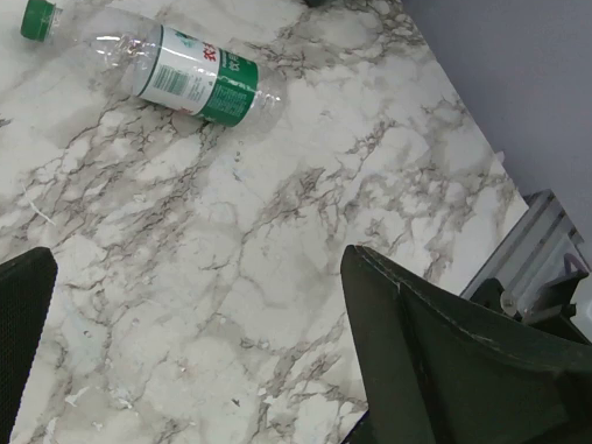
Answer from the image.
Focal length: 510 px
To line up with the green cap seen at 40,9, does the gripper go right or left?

left

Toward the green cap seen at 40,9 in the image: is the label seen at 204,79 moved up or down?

up

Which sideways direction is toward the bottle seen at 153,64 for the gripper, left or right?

left

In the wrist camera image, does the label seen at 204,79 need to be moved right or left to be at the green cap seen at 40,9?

left

